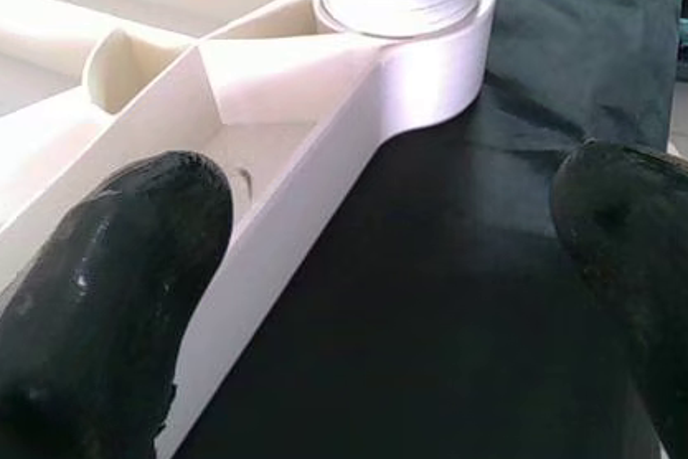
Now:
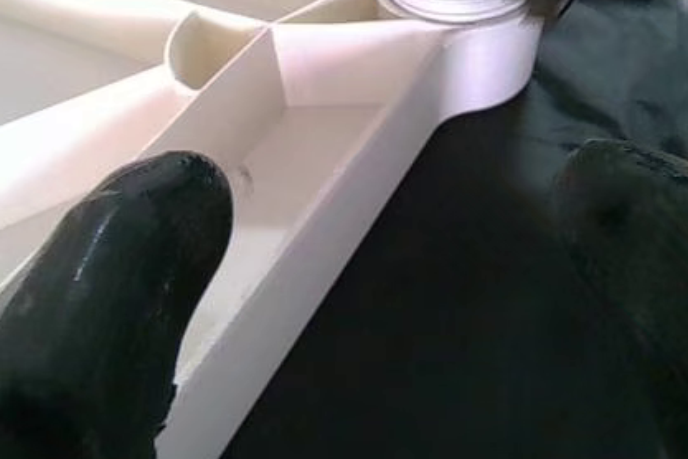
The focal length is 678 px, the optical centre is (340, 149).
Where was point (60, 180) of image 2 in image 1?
out of view
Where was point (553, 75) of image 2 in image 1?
[510, 80]
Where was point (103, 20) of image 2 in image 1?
[29, 33]
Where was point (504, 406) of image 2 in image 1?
[446, 452]
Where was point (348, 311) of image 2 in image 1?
[284, 347]
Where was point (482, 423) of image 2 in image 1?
out of view
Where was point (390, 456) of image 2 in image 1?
out of view
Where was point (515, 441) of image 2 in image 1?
out of view
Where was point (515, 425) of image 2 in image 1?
out of view
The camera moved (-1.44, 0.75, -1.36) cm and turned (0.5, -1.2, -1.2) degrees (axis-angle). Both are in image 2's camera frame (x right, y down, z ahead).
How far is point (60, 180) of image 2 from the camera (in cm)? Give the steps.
Match in image 1: out of view, so can't triangulate
Depth by eye ≈ 19.8 cm
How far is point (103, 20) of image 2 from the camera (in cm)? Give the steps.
Match in image 1: (29, 33)
Lens distortion: small
Corrected for the turn = (29, 33) rotated by (-0.5, 1.2, 1.2) degrees = (49, 34)
Disparity in x = 49 - 103 = -54 px
Pixels from centre = 49 - 340 = -291 px
Depth = (focal length × move right - pixels from centre × move ahead) / disparity = (678 × (-1.44) - (-291) × (-1.36)) / (-54) = (-976.32 - 395.76) / (-54) = -1372.08 / (-54) = 25.4 cm
